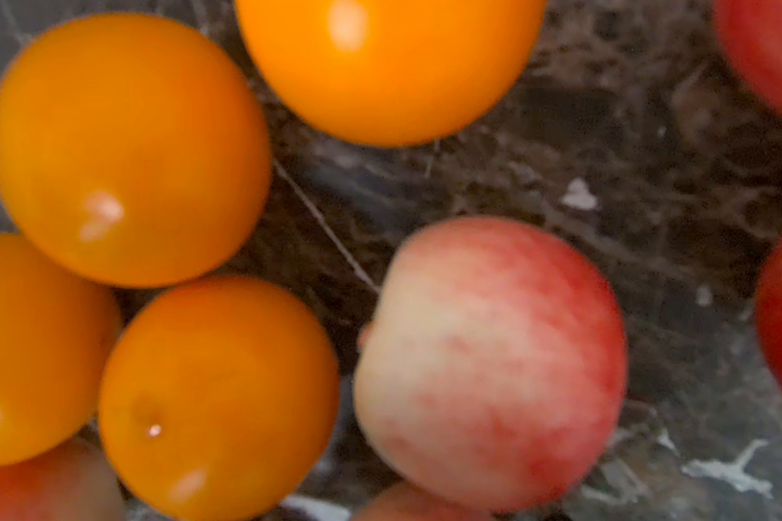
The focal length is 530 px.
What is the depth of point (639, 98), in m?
0.074
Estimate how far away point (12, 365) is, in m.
0.073
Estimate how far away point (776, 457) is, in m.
0.090
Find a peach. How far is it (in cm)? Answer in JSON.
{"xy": [491, 365], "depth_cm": 5.5}
